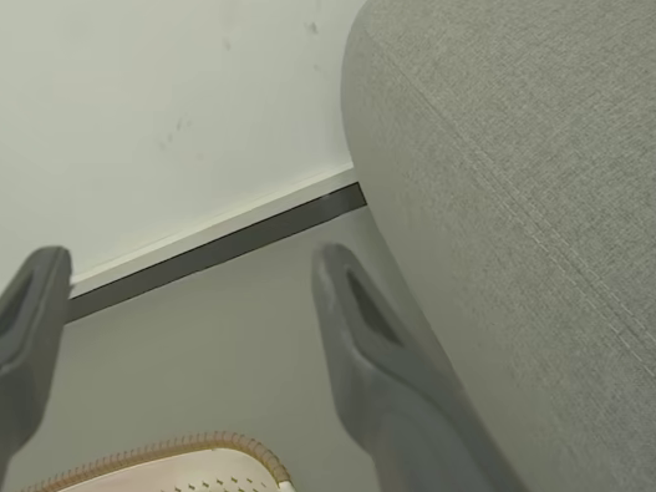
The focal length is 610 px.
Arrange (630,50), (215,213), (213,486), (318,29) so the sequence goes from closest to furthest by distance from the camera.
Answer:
(630,50), (213,486), (318,29), (215,213)

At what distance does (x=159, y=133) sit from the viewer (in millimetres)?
679

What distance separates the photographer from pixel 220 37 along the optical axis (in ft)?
2.065

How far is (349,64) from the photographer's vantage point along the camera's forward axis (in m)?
0.510

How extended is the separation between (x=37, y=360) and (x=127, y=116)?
24.66 inches

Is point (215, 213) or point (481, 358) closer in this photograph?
point (481, 358)

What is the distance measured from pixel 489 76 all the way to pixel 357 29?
0.174 m

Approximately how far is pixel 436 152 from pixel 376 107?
3.64 inches

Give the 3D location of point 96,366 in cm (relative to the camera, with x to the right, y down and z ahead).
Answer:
(-30.5, 16.1, 76.3)

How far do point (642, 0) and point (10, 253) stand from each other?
0.709 meters

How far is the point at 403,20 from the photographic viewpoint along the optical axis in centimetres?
43.6

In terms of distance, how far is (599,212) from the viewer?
0.272 m

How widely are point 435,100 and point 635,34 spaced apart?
0.105 meters

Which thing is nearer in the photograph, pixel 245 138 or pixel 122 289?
pixel 245 138

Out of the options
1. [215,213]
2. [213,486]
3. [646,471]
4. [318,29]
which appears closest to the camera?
[646,471]

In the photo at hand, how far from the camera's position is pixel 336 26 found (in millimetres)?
652

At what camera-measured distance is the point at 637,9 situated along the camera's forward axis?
0.321 metres

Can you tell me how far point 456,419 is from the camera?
0.078 meters

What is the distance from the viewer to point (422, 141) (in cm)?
38.2

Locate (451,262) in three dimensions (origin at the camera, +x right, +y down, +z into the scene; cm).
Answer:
(6.8, 0.9, 36.0)

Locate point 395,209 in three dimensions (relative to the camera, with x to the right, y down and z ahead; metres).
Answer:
(0.046, -0.026, 0.447)

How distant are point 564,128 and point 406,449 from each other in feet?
0.850

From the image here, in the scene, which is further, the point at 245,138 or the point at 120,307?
the point at 120,307
